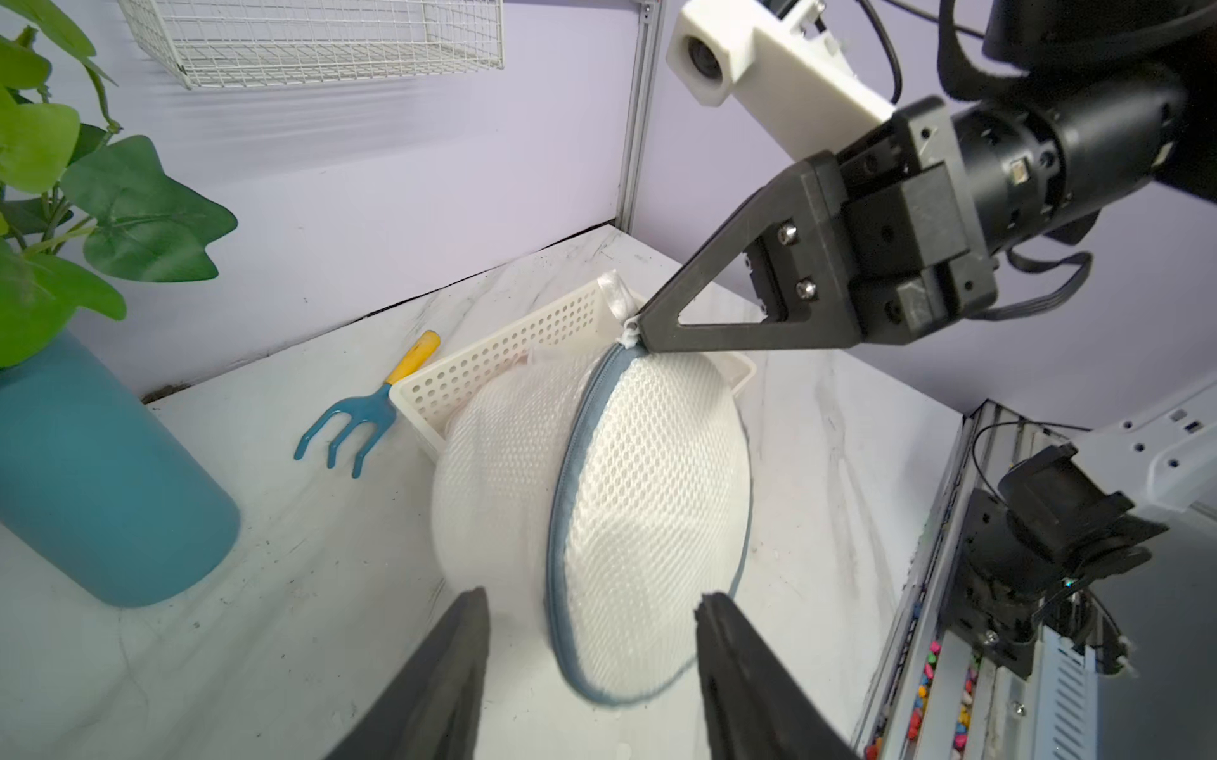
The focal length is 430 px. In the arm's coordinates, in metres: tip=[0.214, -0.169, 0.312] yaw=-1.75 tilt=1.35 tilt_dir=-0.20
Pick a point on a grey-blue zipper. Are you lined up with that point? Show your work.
Grey-blue zipper: pixel (571, 474)
Spot straight below the gripper: below the picture
Gap right in the picture: about -0.008 m
Gap up in the picture: about 0.060 m
Picture right, in the arm's axes = (cos(yaw), sin(yaw)) = (cos(-1.75), sin(-1.75)) = (-0.178, -0.984)
Picture up, in the arm's axes = (-sin(yaw), cos(yaw)) = (0.984, -0.178)
Move = gap right * picture right + gap up * picture up = -0.008 * (-0.178, -0.984) + 0.060 * (0.984, -0.178) = (0.060, -0.003) m
Target = tip + move = (0.214, -0.169) + (0.060, -0.003) = (0.274, -0.172) m
Distance to move = sqrt(0.060^2 + (-0.003)^2) = 0.060 m
Lined up (within 0.02 m)? 0.060 >= 0.02, so no
